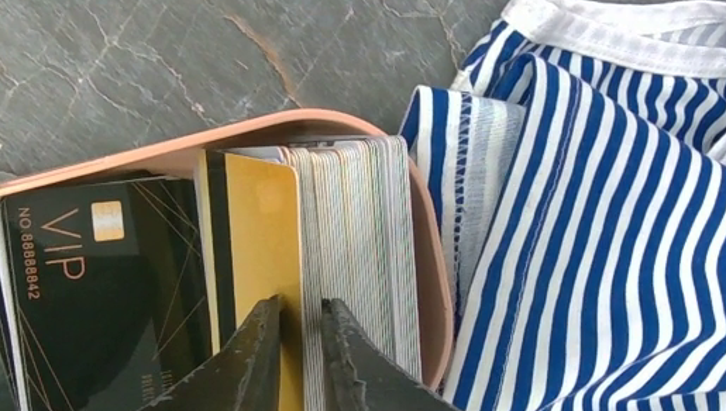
Q1. How far is the spot at pixel (179, 290) to the spot at pixel (561, 221) in centimetres?
A1. 12.2 cm

Q2. What's the spatial distance between the spot at pixel (653, 201) and the spot at pixel (346, 251) in centimetres?
A2. 11.9 cm

Q3. Let me know the depth of the spot at pixel (653, 201). [centimetres]
A3. 21.4 cm

Q4. What distance separates the spot at pixel (643, 93) from the camera in centimetres?
A4. 25.2 cm

Q5. depth from camera for the spot at pixel (119, 339)
[centimetres]
A5. 16.9 cm

Q6. distance from camera to the spot at pixel (561, 221) in centimetres?
A6. 20.2 cm

Q7. What is the distance between the camera and the spot at pixel (346, 251) in centimetres?
A7. 15.2 cm

